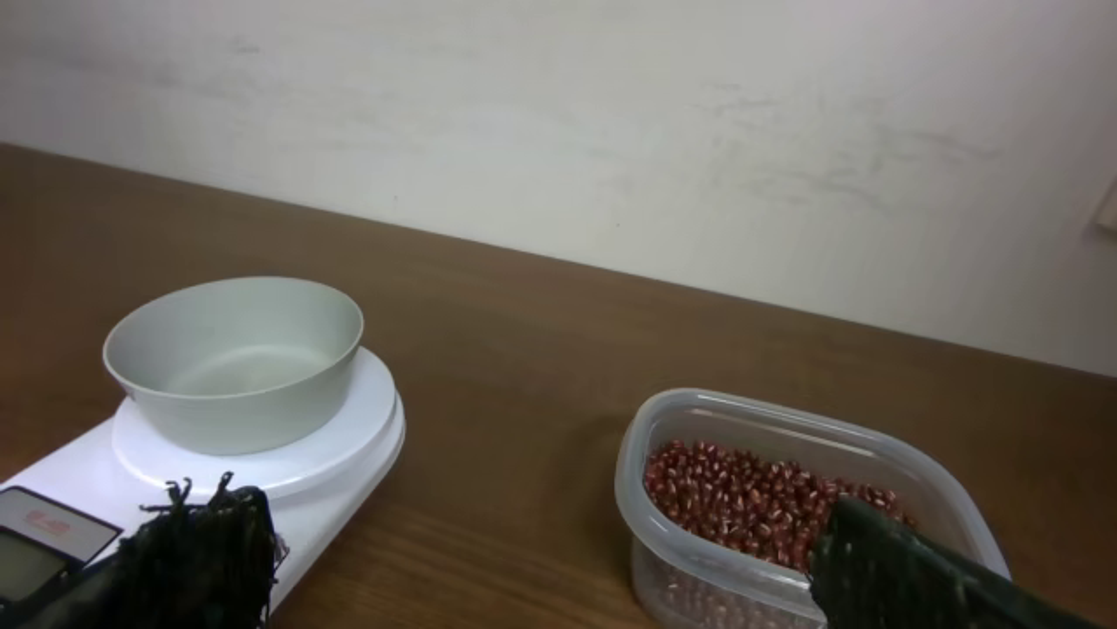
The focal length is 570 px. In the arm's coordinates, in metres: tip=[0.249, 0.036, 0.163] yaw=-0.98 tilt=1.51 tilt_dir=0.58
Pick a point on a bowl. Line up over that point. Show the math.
Bowl: pixel (227, 355)
Where the gripper would land: below the image
Gap right in the image ~ -0.185 m
Gap up in the image ~ 0.221 m
Image right, in the arm's axes = (cos(yaw), sin(yaw)) = (cos(-0.98), sin(-0.98)) = (0.557, -0.830)
Image up, in the arm's axes = (-sin(yaw), cos(yaw)) = (0.830, 0.557)
Move = gap right * image right + gap up * image up = -0.185 * (0.557, -0.830) + 0.221 * (0.830, 0.557) = (0.080, 0.277) m
Target = tip + move = (0.249, 0.036) + (0.080, 0.277) = (0.329, 0.313) m
Length of the move = sqrt(0.080**2 + 0.277**2) = 0.288 m
Lined up already (within 0.02 m)? 0.288 >= 0.02, so no
